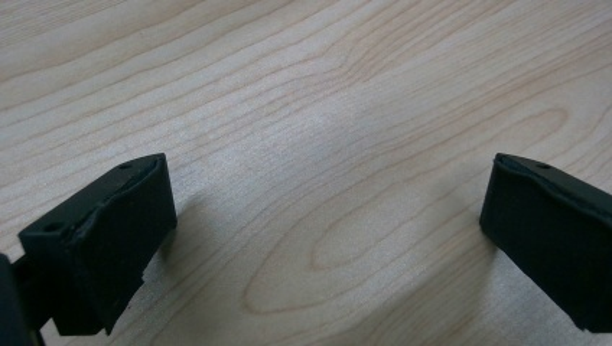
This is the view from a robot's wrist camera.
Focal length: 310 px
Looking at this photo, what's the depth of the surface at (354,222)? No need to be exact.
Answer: around 95 mm
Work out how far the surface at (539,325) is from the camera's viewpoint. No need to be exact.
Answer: around 85 mm
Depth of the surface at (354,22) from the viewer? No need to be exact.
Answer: around 125 mm
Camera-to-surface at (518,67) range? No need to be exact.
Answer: around 118 mm
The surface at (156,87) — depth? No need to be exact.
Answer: around 111 mm
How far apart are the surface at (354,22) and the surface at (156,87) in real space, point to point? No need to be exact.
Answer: around 80 mm
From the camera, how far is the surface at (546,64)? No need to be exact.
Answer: around 119 mm
